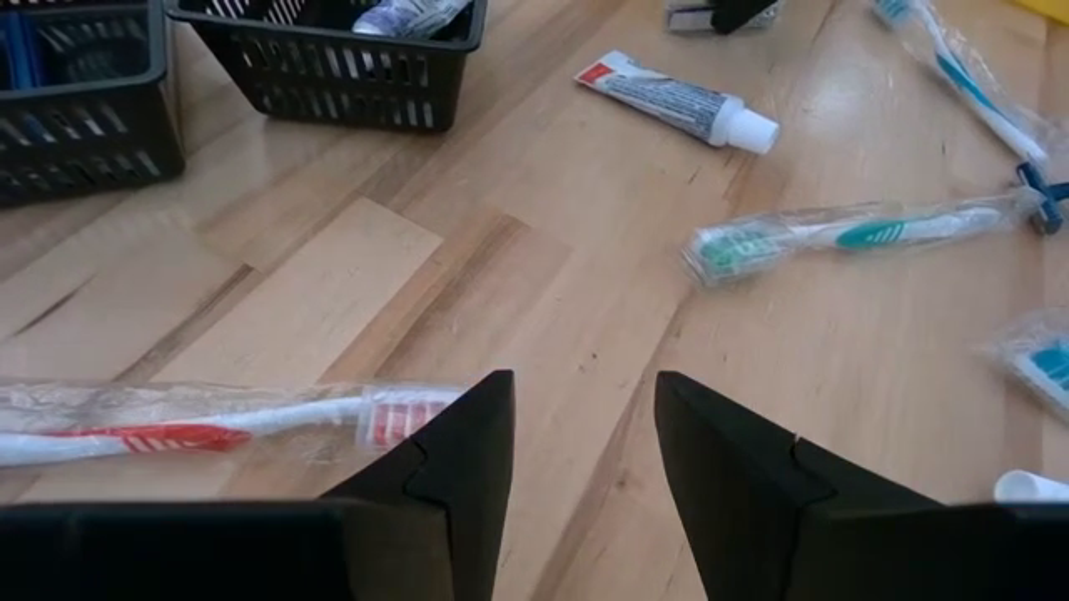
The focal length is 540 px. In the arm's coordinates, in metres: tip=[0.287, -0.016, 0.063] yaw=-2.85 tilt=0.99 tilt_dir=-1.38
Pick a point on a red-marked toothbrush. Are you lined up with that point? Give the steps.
Red-marked toothbrush: at (202, 423)
Spot straight below the gripper: (536, 502)
Error right in the image ≈ -0.099 m
Error up in the image ≈ 0.015 m
Image right, in the arm's axes = (cos(yaw), sin(yaw)) = (cos(-2.85), sin(-2.85)) = (-0.958, -0.287)
Image up, in the arm's axes = (-sin(yaw), cos(yaw)) = (0.287, -0.958)
Move = error right × image right + error up × image up = -0.099 × (-0.958, -0.287) + 0.015 × (0.287, -0.958) = (0.099, 0.014) m
Target = tip + move = (0.287, -0.016) + (0.099, 0.014) = (0.386, -0.002) m
Distance to move = √(0.099² + 0.014²) = 0.100 m
Lined up (within 0.02 m)? 0.100 ≥ 0.02, so no
